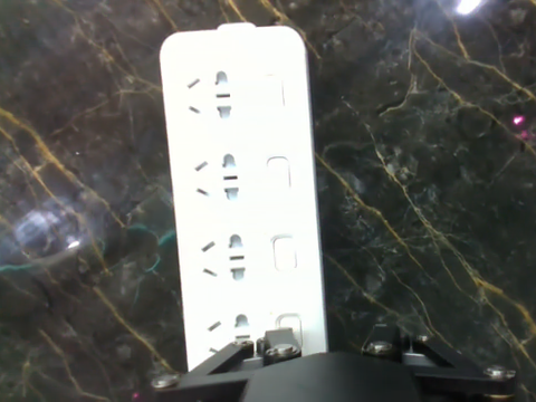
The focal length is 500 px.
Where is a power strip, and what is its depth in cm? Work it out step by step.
Pixel: (233, 67)
Edges: (175, 199), (314, 187)
Size in pixels = √((314 - 175)² + (199 - 187)²) = 140 px
Real size ≈ 7.0 cm
Distance = focal length · real size / size in pixels = 500 · 7.0 / 140 = 25.0 cm
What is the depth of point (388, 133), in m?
0.28
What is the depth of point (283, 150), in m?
0.25
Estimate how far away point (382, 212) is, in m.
0.28
